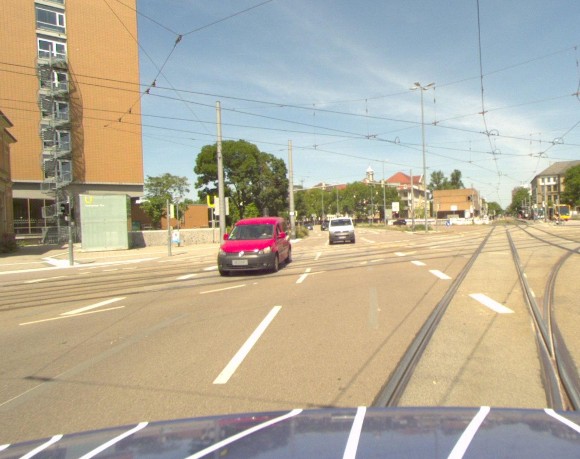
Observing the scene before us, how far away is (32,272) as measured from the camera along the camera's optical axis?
64.1 ft

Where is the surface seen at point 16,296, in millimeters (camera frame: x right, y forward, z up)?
(-7142, 11684, -1792)

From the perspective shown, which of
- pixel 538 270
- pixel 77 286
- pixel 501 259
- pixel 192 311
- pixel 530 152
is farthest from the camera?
pixel 530 152

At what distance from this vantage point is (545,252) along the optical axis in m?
12.7

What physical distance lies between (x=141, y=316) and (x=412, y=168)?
38.4 m

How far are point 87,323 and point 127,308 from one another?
134 centimetres

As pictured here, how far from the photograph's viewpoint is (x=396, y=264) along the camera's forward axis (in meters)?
12.5

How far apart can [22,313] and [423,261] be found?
36.0 ft

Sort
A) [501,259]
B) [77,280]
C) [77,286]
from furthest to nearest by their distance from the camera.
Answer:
[77,280]
[77,286]
[501,259]

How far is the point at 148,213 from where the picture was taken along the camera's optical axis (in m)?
53.2

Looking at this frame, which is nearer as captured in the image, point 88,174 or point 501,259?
point 501,259

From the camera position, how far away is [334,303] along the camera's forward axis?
723cm

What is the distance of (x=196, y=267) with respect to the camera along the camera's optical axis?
626 inches

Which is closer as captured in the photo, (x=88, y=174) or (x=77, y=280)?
(x=77, y=280)

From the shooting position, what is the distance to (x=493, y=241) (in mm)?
19112

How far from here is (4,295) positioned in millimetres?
11808

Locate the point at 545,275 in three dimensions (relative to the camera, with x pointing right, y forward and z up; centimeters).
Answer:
(663, 827, -120)

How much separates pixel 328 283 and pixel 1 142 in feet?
119

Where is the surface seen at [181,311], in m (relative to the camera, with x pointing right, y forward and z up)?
(-1.96, 7.66, -1.57)

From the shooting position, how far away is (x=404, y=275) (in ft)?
31.9

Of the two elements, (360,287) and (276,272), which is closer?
(360,287)

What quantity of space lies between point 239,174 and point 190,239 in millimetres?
47228

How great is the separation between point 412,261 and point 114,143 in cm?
4988
